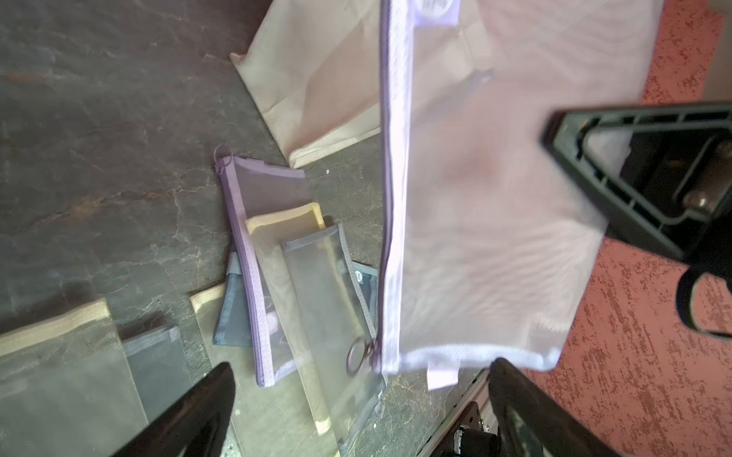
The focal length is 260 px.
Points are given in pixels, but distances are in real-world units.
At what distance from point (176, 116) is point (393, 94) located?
267mm

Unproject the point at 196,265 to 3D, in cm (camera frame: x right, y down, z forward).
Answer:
(-16.2, 3.3, 24.5)

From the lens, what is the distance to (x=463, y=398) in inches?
21.34

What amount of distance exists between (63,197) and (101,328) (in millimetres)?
98

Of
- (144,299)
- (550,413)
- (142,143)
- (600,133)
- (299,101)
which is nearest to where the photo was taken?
(550,413)

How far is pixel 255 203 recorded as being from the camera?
297 mm

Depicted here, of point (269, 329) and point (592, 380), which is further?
point (592, 380)

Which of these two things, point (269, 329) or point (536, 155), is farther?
point (269, 329)

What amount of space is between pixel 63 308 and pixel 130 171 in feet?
0.357

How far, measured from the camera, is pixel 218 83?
30.5cm

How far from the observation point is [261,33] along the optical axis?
28.7 cm

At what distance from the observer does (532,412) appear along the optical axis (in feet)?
0.239

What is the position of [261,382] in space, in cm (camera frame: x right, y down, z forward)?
(-9.9, 13.6, 24.3)

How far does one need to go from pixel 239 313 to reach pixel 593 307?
73.1 cm

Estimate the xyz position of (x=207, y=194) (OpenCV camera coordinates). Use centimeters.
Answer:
(-16.5, -3.3, 26.8)

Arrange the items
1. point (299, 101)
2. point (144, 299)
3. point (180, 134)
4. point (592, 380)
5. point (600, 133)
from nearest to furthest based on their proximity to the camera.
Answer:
point (600, 133) < point (144, 299) < point (180, 134) < point (299, 101) < point (592, 380)

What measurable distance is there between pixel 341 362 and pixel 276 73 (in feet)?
1.149

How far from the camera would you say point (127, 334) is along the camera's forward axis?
0.200m

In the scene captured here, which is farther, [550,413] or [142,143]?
[142,143]

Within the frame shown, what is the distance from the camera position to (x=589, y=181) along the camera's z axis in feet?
0.375

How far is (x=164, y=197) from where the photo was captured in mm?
238

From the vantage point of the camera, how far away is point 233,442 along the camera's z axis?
23.2cm

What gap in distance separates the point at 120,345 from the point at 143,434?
0.555 feet
